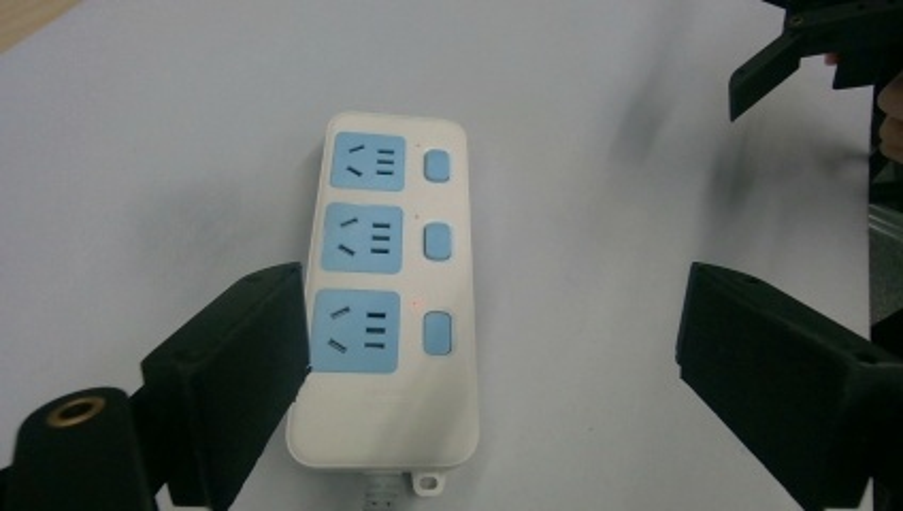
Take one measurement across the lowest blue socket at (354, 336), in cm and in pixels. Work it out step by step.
Actual size ≈ 3.3 cm
Endpoints: (354, 290), (354, 371)
Size in pixels = 371 - 290 = 81 px
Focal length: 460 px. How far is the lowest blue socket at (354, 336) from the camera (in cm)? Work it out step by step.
Distance = focal length × actual size / size in pixels = 460 × 3.3 / 81 = 18.7 cm
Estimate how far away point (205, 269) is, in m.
0.21
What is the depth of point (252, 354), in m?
0.07
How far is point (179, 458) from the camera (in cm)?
6.3
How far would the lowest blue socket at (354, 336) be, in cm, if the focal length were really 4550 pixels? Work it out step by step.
Distance = focal length × actual size / size in pixels = 4550 × 3.3 / 81 = 185.4 cm
